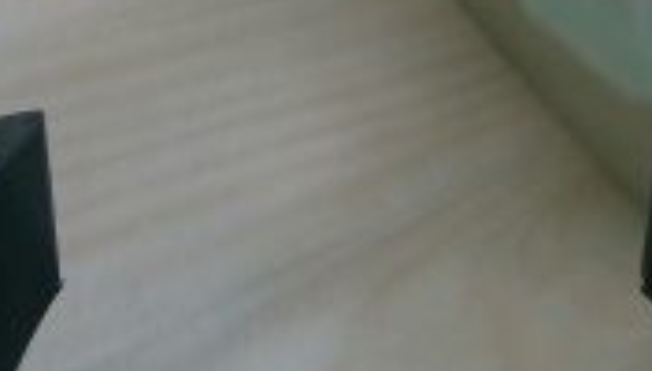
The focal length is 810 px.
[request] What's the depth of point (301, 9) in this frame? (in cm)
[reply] 19.0
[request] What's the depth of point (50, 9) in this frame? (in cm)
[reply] 17.1
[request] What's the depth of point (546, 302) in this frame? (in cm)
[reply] 16.9
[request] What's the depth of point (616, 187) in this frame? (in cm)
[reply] 18.8
